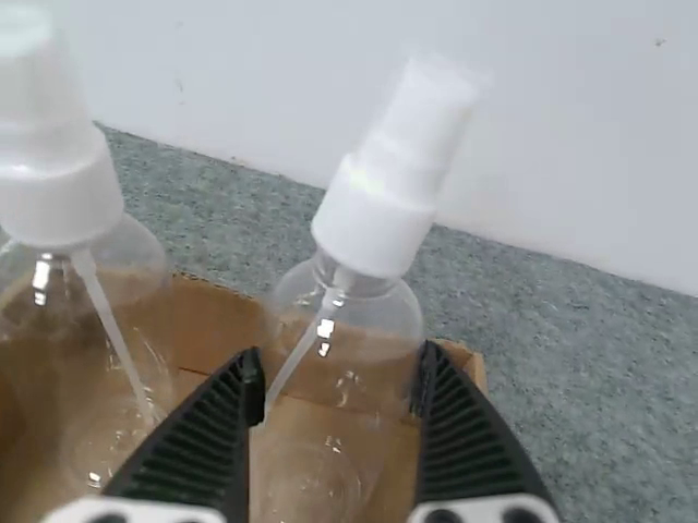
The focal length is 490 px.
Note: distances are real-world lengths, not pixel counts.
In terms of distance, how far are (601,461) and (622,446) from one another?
18 mm

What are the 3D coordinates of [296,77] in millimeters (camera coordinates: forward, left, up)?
(294, 37, 110)

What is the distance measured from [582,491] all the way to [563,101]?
20.1 cm

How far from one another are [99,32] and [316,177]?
0.156 m

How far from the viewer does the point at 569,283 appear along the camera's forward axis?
318 mm

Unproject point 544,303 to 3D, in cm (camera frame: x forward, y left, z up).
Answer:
(30.6, -11.6, -2.6)

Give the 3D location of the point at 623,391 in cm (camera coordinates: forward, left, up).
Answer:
(26.9, -14.4, -7.0)

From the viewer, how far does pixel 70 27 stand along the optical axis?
0.300 m

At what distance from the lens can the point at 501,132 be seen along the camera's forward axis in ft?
0.964

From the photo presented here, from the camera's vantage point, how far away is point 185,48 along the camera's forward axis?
0.965 feet

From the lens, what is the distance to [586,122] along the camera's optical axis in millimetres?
281

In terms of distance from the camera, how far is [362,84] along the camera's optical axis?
0.947 ft

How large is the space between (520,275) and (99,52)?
300mm

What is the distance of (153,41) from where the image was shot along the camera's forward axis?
0.969ft

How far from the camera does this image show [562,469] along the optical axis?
22.9 centimetres

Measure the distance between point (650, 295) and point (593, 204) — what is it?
0.075 metres

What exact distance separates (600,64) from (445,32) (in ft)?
0.272

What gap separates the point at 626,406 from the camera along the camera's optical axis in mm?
262
